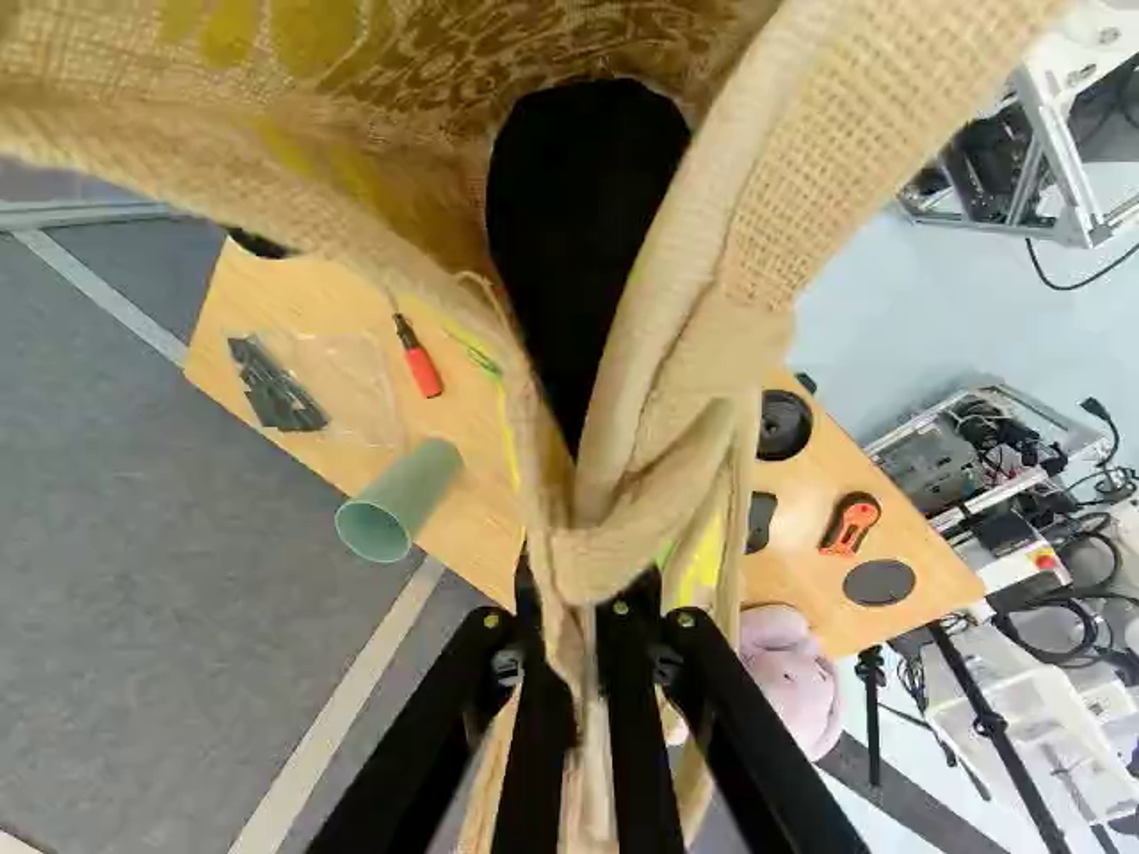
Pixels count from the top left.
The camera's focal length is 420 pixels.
I'd like to know the width of the green cup. Answer in inches.
Answer:
3.0 in
From the image, estimate how long the green cup really is. Answer in inches.
Answer:
7.2 in
